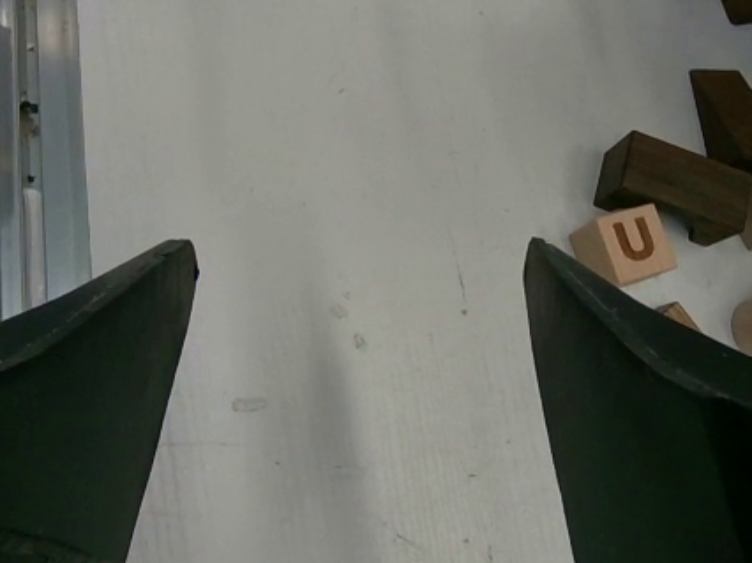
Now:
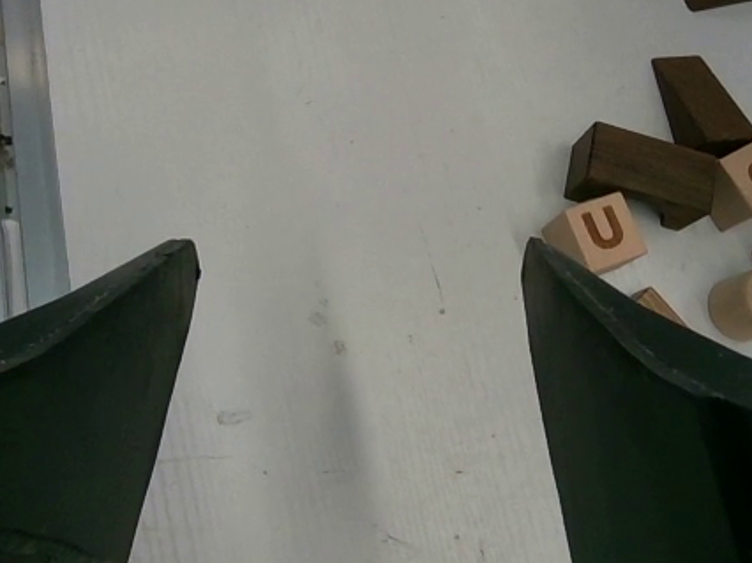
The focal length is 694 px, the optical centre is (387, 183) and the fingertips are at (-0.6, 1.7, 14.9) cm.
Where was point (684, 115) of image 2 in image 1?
[720, 130]
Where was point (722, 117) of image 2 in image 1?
out of view
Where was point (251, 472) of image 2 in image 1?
[263, 461]
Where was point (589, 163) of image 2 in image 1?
[623, 173]
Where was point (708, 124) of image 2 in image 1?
[745, 141]
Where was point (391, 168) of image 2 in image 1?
[420, 164]
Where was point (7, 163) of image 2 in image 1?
[32, 131]
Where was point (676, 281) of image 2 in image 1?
[702, 298]
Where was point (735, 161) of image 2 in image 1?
out of view
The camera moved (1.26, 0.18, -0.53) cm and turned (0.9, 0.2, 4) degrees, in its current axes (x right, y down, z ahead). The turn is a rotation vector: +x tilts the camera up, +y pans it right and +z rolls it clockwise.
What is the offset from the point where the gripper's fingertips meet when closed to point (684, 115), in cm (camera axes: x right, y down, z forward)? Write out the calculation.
In image 1: (720, 130)
Lens distortion: small, but the parallax is too slight for a reliable depth
Estimated depth ≈ 34.5 cm
Right of the camera = (x - centre x) * depth / focal length = (684 - 387) * 34.5 / 694 = 14.8 cm
Down from the camera = (y - centre y) * depth / focal length = (115 - 183) * 34.5 / 694 = -3.4 cm
From the fingertips = (right, down, depth) - fingertips = (14.8, -3.4, 34.5) - (-0.6, 1.7, 14.9) = (15.4, -5.1, 19.6) cm
Would closing now pinch that exact spot? no
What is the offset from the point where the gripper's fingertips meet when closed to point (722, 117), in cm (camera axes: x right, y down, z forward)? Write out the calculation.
In image 1: out of view, so can't triangulate
Estimated depth ≈ 33.8 cm
Right of the camera ≈ 16.5 cm
Down from the camera ≈ -3.2 cm
From the fingertips = (right, down, depth) - fingertips = (16.5, -3.2, 33.8) - (-0.6, 1.7, 14.9) = (17.1, -4.9, 18.9) cm
Would closing now pinch that exact spot? no
